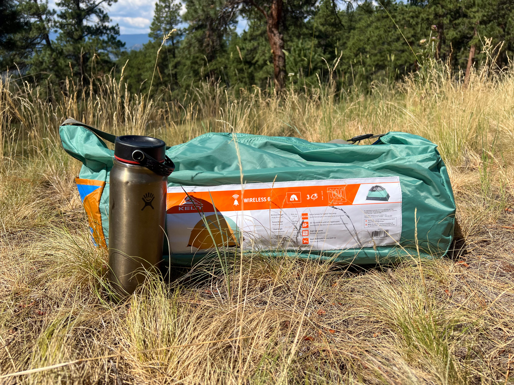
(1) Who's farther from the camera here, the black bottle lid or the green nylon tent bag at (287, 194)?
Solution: green nylon tent bag
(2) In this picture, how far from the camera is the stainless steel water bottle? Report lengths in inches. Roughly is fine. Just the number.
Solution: 27
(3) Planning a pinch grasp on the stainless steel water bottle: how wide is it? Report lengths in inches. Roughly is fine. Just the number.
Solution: 3
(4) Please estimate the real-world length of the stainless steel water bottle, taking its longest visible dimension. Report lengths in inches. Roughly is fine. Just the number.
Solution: 9
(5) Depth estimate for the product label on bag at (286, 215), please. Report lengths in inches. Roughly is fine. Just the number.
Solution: 31
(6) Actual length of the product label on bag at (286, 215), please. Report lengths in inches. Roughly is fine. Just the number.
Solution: 16
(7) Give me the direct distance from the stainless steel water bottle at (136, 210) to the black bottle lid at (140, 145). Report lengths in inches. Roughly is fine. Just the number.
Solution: 4
